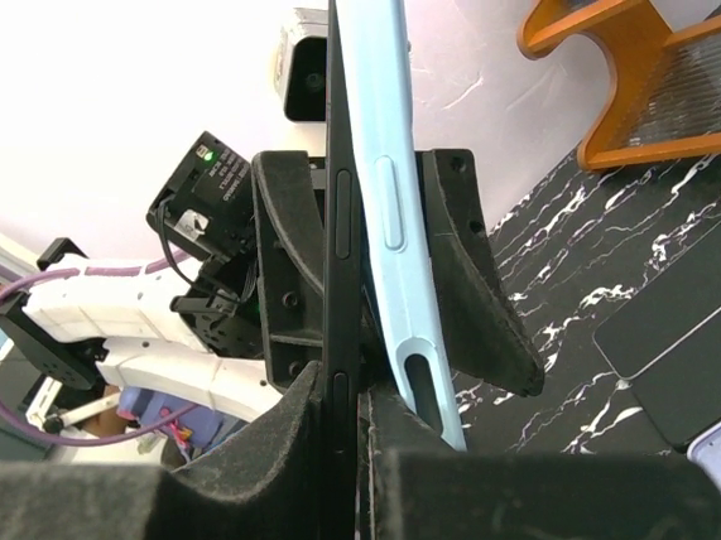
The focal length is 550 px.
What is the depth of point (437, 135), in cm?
69.1
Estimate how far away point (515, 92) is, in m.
0.671
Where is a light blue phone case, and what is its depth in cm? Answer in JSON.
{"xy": [373, 28], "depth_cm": 10.3}
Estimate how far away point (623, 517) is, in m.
0.032
